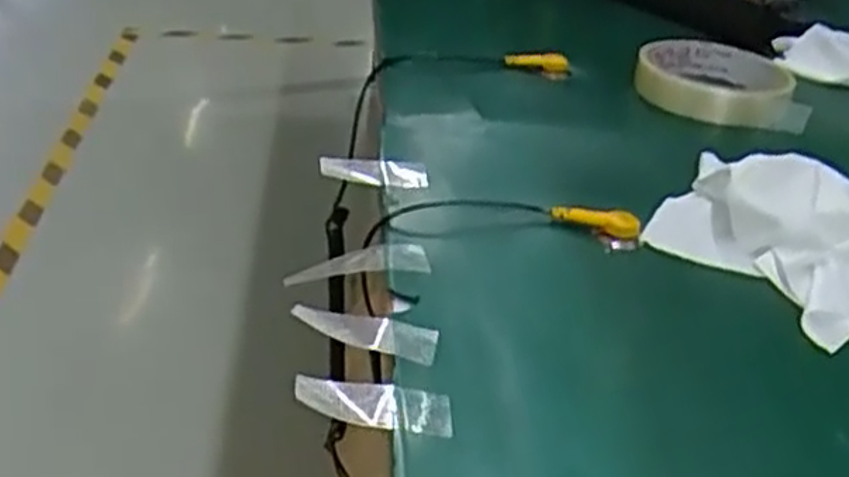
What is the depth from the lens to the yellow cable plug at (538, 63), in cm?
63.2
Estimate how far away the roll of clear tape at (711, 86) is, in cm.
61.4
